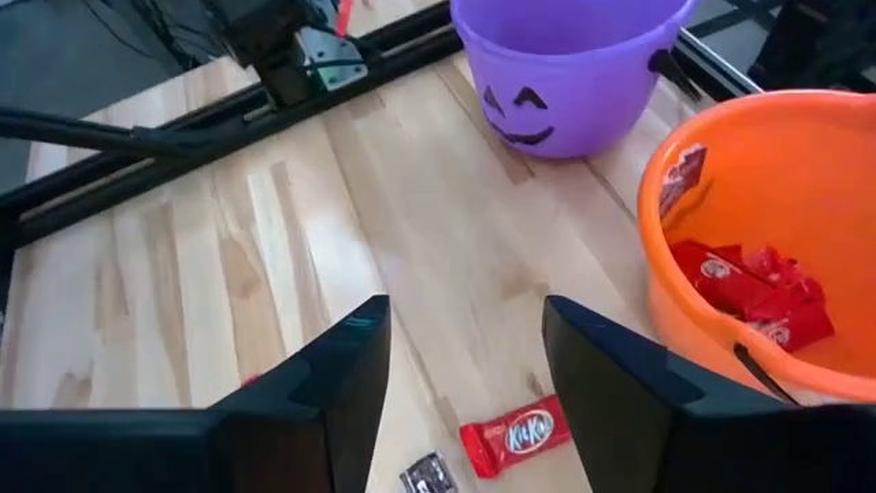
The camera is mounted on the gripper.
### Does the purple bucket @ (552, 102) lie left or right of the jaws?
right

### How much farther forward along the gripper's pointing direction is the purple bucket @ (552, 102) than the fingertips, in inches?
around 9.9 in

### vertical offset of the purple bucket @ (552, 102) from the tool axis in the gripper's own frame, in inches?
up by 1.5 in

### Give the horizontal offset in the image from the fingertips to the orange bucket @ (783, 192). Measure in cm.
right by 21.0 cm

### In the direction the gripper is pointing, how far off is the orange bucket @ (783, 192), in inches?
around 7.1 in

